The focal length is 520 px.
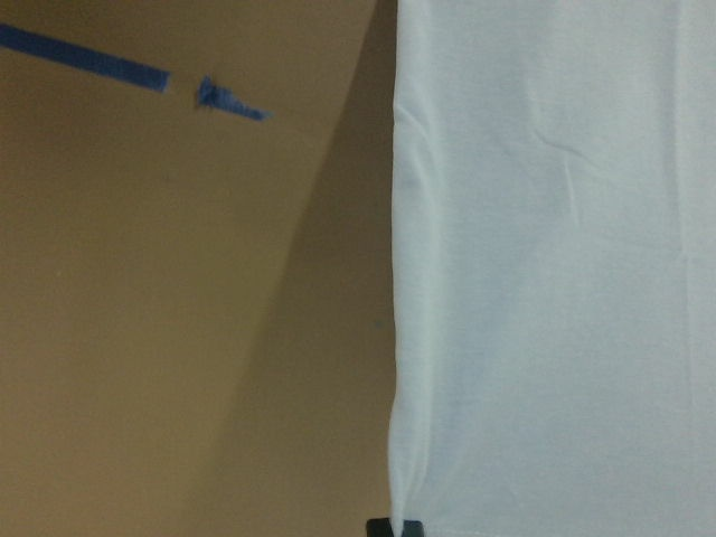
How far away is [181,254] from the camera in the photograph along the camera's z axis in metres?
0.256

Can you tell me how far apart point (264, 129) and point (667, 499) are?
0.996 ft

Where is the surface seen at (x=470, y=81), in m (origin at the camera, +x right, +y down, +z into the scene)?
(0.054, -0.092, 0.253)

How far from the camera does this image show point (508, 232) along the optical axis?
264 millimetres

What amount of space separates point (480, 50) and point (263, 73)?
0.104 meters

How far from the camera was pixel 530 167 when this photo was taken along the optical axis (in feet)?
0.862

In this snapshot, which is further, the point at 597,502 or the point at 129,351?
the point at 597,502

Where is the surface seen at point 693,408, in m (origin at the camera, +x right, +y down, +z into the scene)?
(0.191, 0.078, 0.296)

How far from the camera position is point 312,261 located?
0.263 m

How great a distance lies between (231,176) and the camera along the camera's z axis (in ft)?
0.824

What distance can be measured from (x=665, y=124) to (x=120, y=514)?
35.1 centimetres

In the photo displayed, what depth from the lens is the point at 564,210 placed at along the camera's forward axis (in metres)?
0.268

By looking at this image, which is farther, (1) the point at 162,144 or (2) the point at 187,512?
(2) the point at 187,512

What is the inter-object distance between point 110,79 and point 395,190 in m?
0.141

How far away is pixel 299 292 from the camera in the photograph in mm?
265

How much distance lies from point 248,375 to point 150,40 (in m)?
0.167

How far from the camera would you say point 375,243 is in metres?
0.263

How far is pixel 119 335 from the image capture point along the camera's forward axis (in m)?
0.260

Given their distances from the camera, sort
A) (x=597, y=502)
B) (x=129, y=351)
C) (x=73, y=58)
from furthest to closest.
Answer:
(x=597, y=502) > (x=129, y=351) > (x=73, y=58)

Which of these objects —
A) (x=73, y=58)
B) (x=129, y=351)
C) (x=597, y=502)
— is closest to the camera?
(x=73, y=58)

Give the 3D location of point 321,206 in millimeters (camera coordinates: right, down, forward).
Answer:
(-18, -32, 258)

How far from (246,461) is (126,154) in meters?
0.168

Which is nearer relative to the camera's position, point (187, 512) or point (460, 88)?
point (460, 88)
